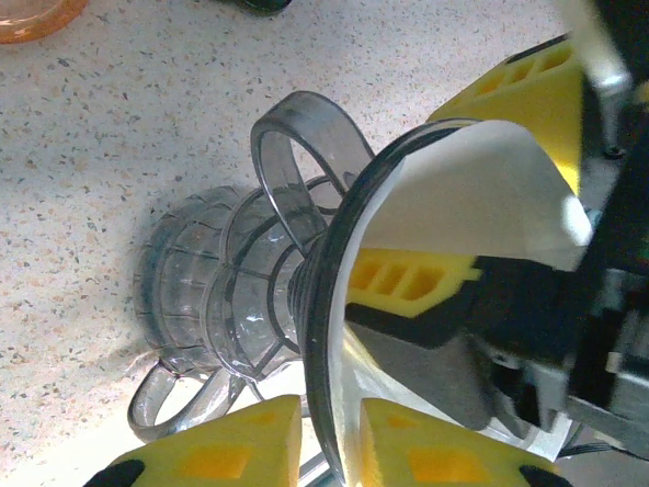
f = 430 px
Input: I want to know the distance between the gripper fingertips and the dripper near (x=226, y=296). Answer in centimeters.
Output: Approx. 7.5 centimetres.
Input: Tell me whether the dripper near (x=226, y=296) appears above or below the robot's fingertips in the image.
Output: Above.
